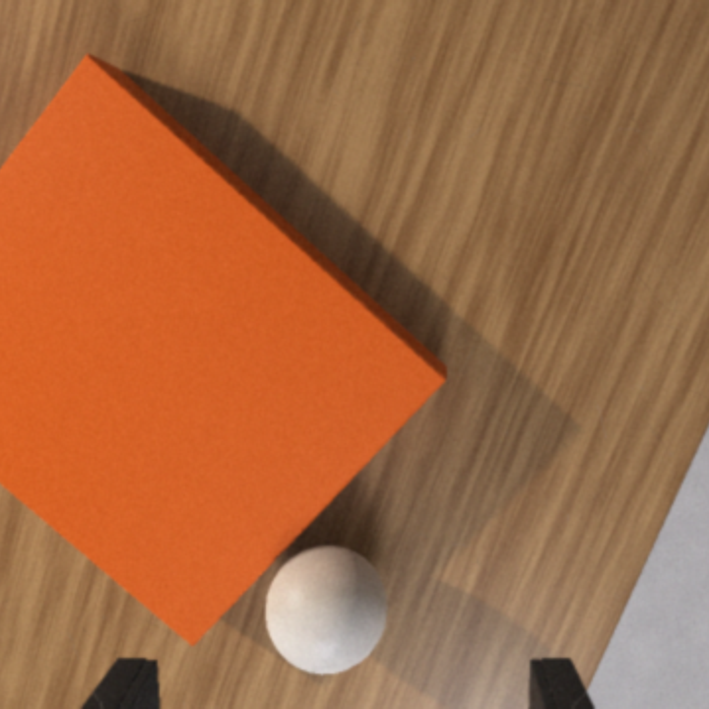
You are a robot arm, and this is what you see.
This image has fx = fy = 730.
Moving straight along its axis, the tool tip reaches the level of the box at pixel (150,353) after 13.8 centimeters.
Relative to the end effector, the box falls on the left.
The ball lies to the gripper's left.
Pixel (219,8) lies roughly 23.5 centimeters from the fingertips.
In the gripper's camera frame, the direction toward the box is up.
You point straight at pixel (534,81) after moving 5.9 centimeters right and 13.4 centimeters up.
The fingertips would draw level with the ball after a forward move of 11.5 centimeters.
